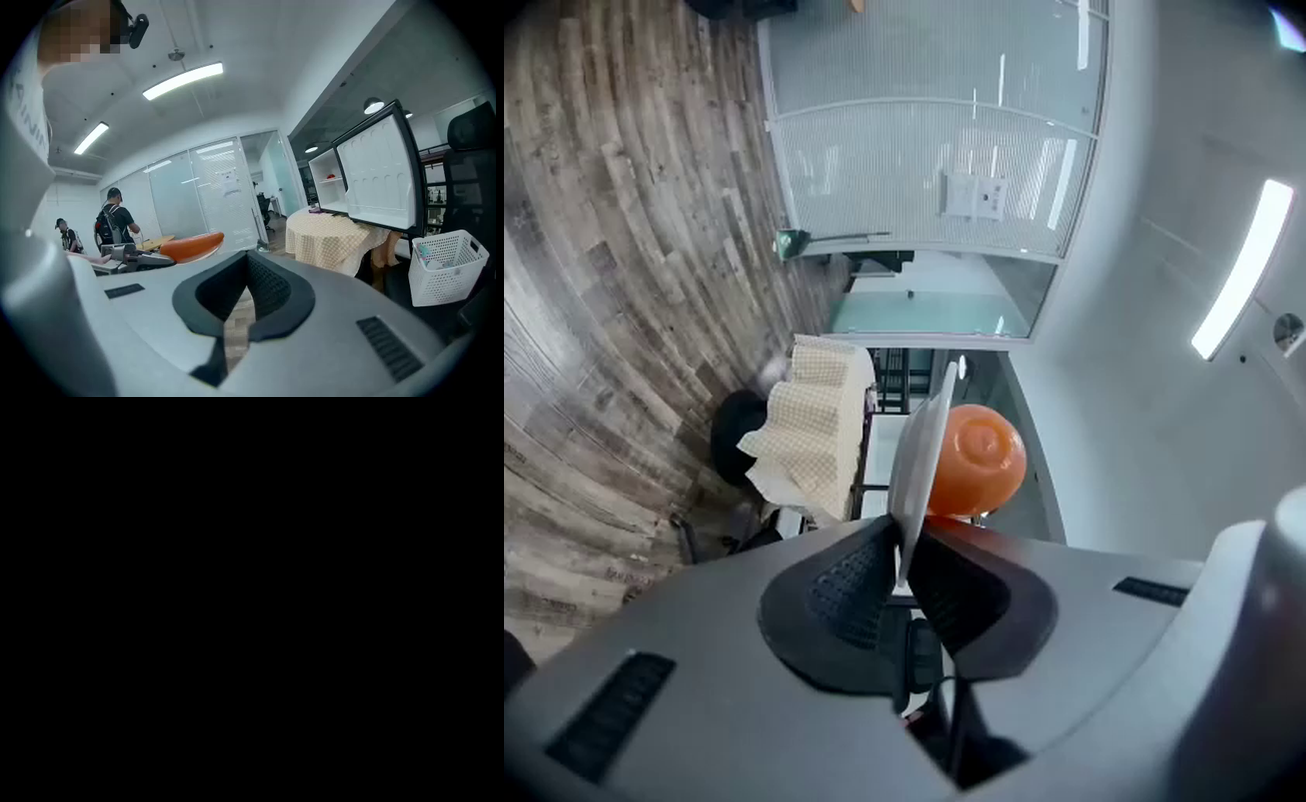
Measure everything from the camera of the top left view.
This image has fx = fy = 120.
Between pixel x=278, y=204 and pixel x=172, y=143, the one that lies farther from the camera is pixel x=278, y=204.
The 3D distance between pixel x=166, y=236 and pixel x=278, y=204 comes to 3.38 meters.
Pixel x=235, y=118 lies at roughly 2.19 meters from the camera.
From where the picture was taken, pixel x=246, y=136 is about 2.25 meters away.
The direct distance between pixel x=244, y=218 and pixel x=172, y=143 works out to 2.19 meters.
Measured point to point, pixel x=179, y=153 and pixel x=246, y=136 are 1.43 meters apart.
